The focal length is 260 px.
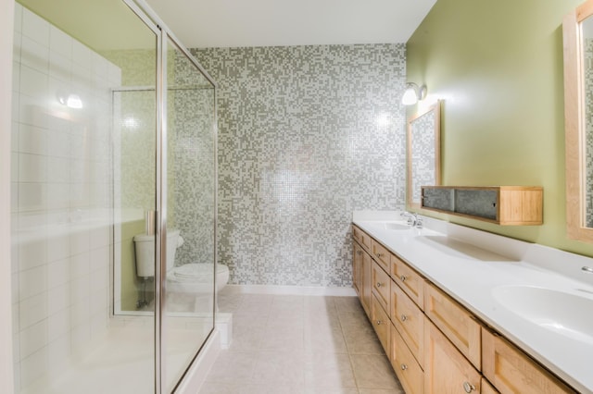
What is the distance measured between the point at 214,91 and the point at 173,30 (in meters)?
1.17

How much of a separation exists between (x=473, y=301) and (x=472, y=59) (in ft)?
5.42

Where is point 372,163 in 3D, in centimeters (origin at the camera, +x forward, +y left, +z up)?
(277, -80, 36)

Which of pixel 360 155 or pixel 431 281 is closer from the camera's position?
pixel 431 281

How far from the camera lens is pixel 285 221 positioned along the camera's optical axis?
2.80 m

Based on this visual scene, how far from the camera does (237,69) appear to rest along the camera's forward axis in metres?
2.82

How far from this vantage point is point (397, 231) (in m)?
2.12

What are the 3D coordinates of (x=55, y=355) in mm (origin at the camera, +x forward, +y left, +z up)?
(1445, 1328, -875)

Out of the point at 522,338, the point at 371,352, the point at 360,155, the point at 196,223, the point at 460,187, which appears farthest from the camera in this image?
the point at 360,155

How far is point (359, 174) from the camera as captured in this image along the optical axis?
2.77 metres

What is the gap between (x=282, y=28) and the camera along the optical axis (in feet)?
8.18

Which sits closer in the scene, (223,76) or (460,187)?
(460,187)

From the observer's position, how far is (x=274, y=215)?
281 centimetres

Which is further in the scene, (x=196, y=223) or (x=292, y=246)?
(x=292, y=246)

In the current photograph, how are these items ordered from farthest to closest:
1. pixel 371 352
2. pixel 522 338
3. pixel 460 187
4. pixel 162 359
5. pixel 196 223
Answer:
1. pixel 196 223
2. pixel 371 352
3. pixel 460 187
4. pixel 162 359
5. pixel 522 338

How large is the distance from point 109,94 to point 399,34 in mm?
2598

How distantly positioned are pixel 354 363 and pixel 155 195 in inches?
62.6

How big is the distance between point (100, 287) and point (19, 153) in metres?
0.96

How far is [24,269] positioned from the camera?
1.30m

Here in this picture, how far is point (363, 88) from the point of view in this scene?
9.05 ft

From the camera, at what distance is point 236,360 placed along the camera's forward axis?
69.0 inches

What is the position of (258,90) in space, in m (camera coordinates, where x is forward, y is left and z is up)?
(2.80, 0.40, 1.14)

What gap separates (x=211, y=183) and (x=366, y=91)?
1862mm
